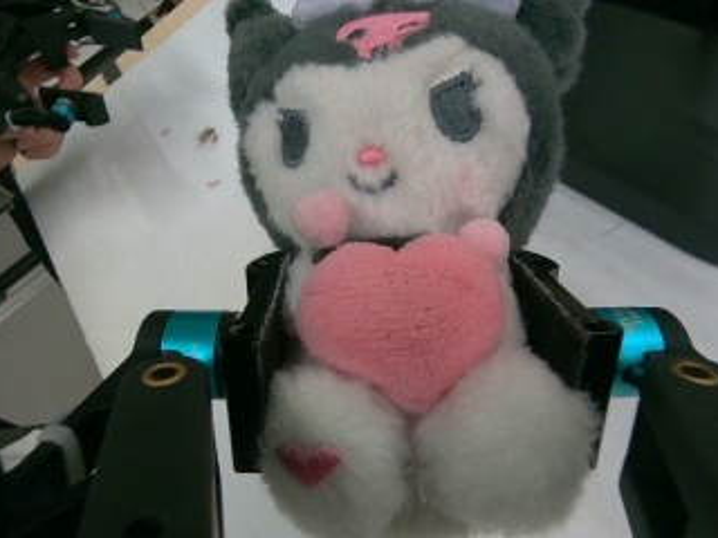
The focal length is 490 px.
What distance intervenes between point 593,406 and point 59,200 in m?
0.49

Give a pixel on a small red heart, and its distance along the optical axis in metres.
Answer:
(308, 462), 0.073 metres

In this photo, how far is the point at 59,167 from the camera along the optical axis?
46.7cm

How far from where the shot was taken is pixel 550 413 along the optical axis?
7.1 centimetres

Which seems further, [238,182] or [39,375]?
[39,375]

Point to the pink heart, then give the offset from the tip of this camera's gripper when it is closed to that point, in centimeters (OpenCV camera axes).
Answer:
(404, 314), offset (0.1, 0.0, -4.1)

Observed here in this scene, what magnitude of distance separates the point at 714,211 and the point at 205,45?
44.5 cm

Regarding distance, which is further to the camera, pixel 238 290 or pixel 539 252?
pixel 238 290

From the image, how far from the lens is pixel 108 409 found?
2.69 inches

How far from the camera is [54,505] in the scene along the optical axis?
2.21 inches

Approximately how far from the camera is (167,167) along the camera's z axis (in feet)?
1.34

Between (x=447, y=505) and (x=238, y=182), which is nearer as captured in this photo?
(x=447, y=505)

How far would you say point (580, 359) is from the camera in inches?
3.00

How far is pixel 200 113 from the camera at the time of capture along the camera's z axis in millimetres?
429

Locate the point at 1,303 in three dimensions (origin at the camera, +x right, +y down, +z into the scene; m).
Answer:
(-1.087, 0.106, 1.439)

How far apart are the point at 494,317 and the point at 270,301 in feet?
0.12

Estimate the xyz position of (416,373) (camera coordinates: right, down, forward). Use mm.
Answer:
(8, 16, 73)

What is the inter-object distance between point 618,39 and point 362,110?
0.31 m

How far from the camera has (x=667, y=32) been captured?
0.30 m
